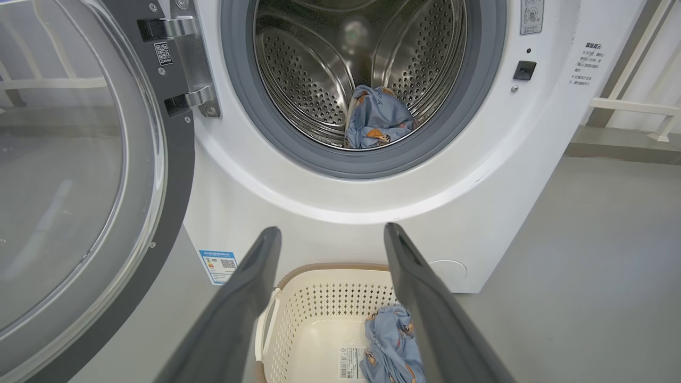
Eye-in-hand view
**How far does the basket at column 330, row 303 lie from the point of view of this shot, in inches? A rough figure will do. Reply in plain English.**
The camera is separated from the basket at column 330, row 303 by 20 inches.

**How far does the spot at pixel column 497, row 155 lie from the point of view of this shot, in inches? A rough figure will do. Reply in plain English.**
The camera is separated from the spot at pixel column 497, row 155 by 14 inches.

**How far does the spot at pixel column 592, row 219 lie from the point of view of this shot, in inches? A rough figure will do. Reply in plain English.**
The camera is separated from the spot at pixel column 592, row 219 by 31 inches.

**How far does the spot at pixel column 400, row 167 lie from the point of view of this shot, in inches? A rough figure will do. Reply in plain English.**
The camera is separated from the spot at pixel column 400, row 167 by 15 inches.

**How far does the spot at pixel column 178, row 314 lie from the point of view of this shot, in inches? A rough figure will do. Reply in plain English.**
The camera is separated from the spot at pixel column 178, row 314 by 20 inches.

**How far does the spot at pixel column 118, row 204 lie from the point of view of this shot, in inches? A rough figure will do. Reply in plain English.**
The camera is separated from the spot at pixel column 118, row 204 by 9 inches.

